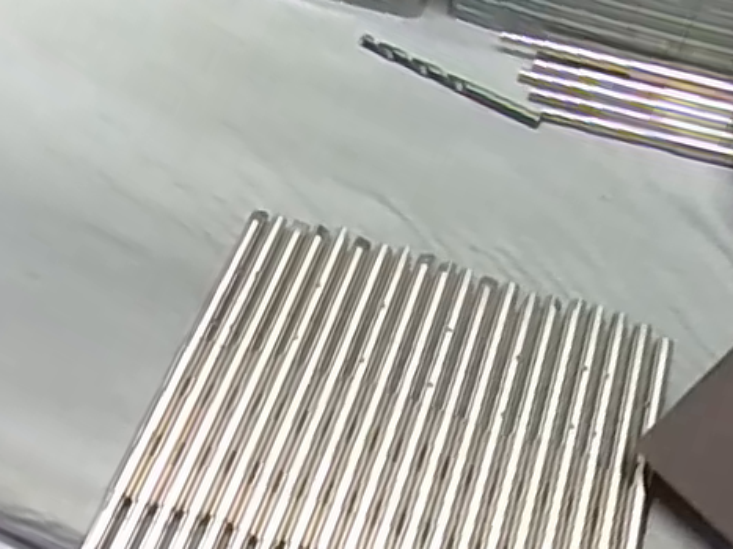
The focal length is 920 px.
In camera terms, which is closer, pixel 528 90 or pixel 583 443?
pixel 583 443

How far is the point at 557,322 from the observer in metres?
0.41

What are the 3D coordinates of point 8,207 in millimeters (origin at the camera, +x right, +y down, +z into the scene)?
(-165, -31, 421)

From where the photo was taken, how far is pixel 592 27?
49.6cm

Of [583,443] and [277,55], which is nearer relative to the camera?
[583,443]

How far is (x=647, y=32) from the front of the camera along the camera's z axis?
488 mm

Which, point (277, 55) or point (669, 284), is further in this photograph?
point (277, 55)

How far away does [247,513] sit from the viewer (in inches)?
13.77

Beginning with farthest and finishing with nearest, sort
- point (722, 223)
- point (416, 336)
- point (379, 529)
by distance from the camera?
point (722, 223)
point (416, 336)
point (379, 529)

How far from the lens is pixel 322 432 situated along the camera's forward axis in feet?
1.22

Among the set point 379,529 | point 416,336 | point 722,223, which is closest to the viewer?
point 379,529

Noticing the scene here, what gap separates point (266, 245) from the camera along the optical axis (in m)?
0.42

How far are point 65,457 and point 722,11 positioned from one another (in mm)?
377

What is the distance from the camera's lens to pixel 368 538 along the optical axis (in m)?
0.35

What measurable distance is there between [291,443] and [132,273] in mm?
109

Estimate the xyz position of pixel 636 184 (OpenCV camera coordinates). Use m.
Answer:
(0.133, -0.045, 0.459)

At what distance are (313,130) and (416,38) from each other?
0.293 ft

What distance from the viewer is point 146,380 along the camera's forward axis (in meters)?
0.38

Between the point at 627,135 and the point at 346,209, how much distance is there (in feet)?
0.51

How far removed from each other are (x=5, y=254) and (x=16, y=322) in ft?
0.12

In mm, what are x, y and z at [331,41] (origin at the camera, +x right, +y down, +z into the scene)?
(-19, -126, 498)

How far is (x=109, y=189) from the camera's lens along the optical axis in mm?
432

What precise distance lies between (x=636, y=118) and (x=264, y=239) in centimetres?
20.7
